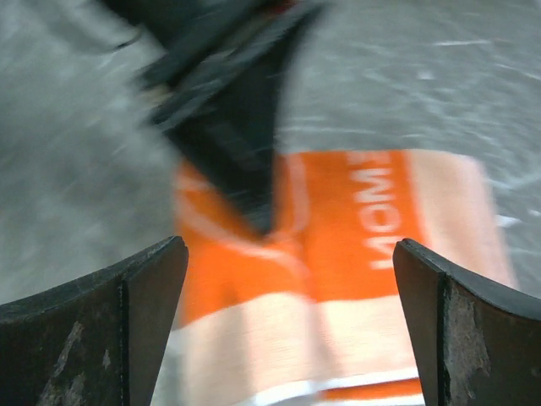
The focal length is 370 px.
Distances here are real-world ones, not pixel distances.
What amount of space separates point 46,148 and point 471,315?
0.307m

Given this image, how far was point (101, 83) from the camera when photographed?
1.067 feet

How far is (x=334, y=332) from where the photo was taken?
22.6 centimetres

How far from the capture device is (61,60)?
332 mm

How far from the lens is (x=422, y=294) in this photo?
0.109 meters

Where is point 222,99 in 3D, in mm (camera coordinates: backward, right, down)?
(-171, -22, -48)

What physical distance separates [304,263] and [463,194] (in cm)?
14.2

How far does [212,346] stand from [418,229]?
0.172 metres

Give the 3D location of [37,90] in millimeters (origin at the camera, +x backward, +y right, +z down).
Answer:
(-314, -188, -92)

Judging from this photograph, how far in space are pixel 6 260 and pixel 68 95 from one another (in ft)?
0.467

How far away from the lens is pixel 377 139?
0.335m

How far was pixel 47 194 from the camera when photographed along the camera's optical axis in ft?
0.894

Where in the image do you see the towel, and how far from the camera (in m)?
(344,228), 0.263 m

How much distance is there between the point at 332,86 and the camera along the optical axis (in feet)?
1.181

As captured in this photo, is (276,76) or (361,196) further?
(361,196)

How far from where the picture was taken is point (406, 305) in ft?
0.416

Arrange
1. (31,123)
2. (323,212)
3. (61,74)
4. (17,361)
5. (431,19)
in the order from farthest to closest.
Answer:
1. (431,19)
2. (61,74)
3. (31,123)
4. (323,212)
5. (17,361)

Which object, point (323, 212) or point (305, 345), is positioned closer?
point (305, 345)
